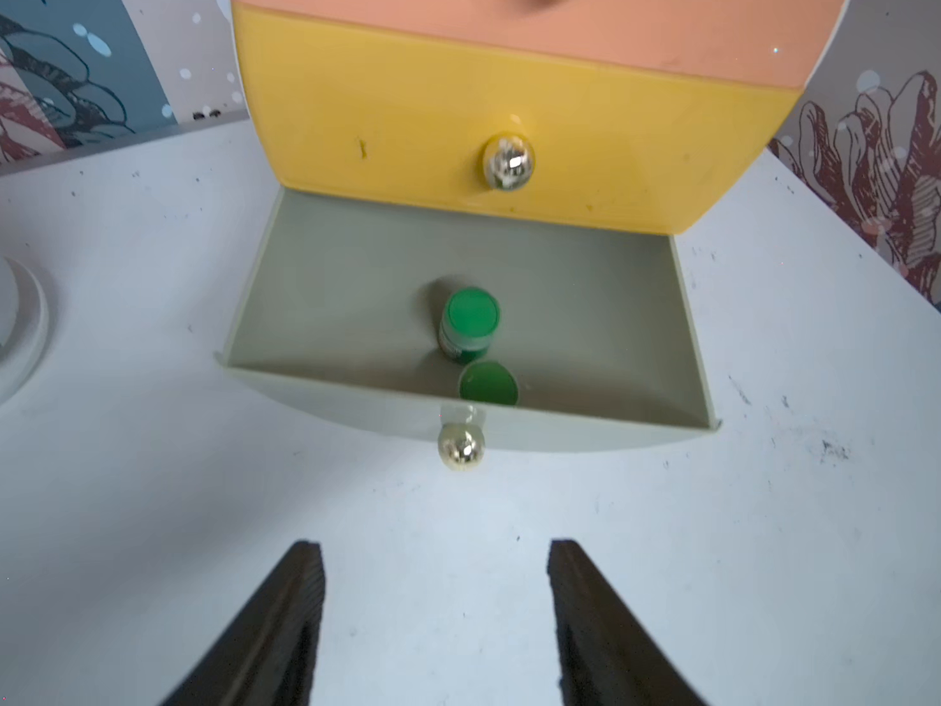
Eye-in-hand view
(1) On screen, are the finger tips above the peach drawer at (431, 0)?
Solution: No.
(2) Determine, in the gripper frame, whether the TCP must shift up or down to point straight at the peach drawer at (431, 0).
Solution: In the gripper frame, the vertical direction toward the peach drawer at (431, 0) is up.
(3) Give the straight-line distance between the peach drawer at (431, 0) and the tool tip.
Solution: From the fingertips, the distance to the peach drawer at (431, 0) comes to 15.6 cm.
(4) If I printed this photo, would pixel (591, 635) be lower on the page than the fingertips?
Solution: Yes.
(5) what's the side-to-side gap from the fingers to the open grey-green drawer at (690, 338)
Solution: Laterally, the open grey-green drawer at (690, 338) lies away from the gripper tips by 12.0 cm right.
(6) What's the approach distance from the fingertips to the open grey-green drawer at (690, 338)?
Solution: Depth-wise, along the approach, the open grey-green drawer at (690, 338) lies in front of the fingers by 11.6 cm.
